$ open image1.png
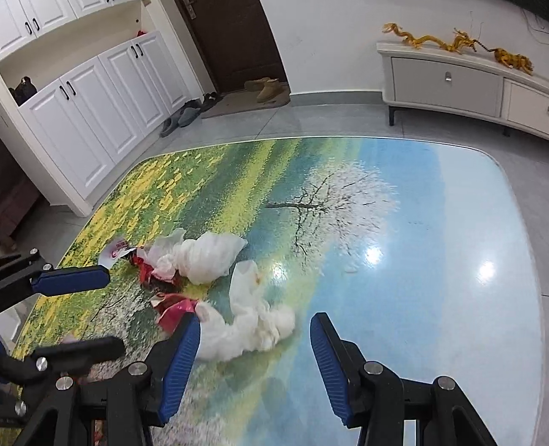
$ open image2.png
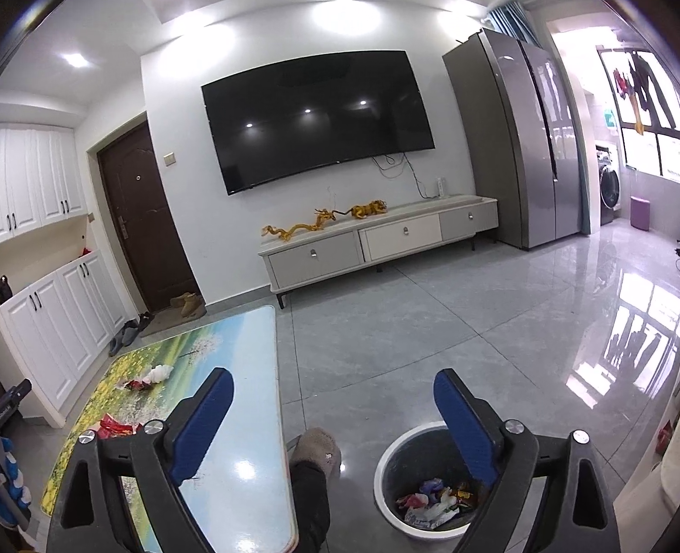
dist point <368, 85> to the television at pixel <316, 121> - 19.4 inches
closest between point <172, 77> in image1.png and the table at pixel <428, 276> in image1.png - the table at pixel <428, 276> in image1.png
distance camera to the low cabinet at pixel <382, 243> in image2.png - 69.7 inches
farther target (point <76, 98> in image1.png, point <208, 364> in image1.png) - point <76, 98> in image1.png
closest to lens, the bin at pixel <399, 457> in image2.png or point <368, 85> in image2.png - the bin at pixel <399, 457> in image2.png
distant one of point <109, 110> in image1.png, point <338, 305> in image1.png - point <109, 110> in image1.png
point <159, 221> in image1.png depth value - 11.5 inches
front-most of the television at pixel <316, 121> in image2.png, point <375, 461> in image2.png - point <375, 461> in image2.png
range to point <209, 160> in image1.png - 14.1 inches
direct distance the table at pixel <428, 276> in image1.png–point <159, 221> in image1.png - 11.1 inches
